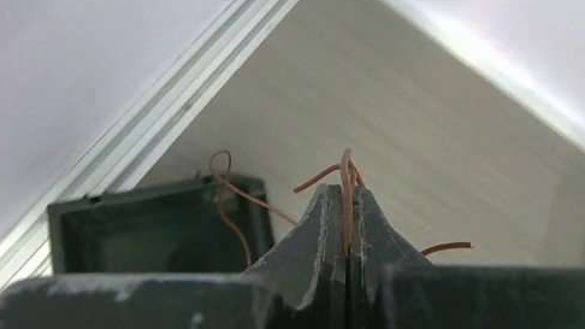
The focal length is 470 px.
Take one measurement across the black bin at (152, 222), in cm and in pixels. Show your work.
Physical span ≈ 18.0 cm
Edges: (48, 225), (270, 223)
Apparent span = √((270 − 48)² + (225 − 223)²) = 222 px
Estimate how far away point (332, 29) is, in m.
0.594
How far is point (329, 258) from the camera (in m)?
0.087
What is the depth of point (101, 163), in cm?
48.0
